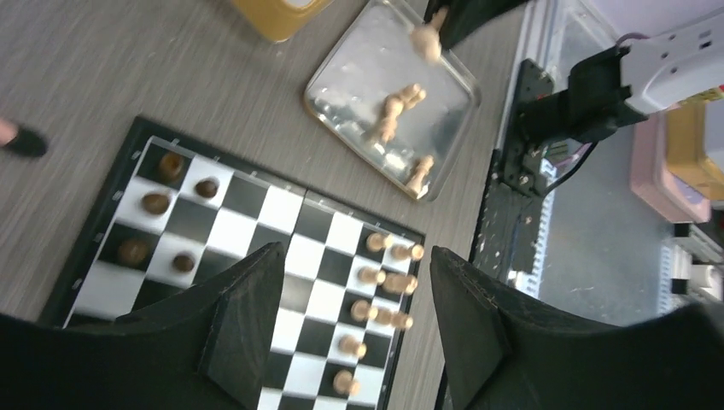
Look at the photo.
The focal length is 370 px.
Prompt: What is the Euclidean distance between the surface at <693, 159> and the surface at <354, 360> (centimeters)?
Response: I get 64 cm.

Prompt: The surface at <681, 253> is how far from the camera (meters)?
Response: Around 0.74 m.

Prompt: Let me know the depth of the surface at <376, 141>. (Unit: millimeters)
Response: Close to 392 mm.

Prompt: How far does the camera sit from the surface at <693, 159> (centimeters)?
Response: It's 59 cm away.

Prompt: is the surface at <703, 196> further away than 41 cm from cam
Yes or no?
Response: Yes

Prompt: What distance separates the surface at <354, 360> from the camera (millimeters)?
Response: It's roughly 337 mm from the lens.

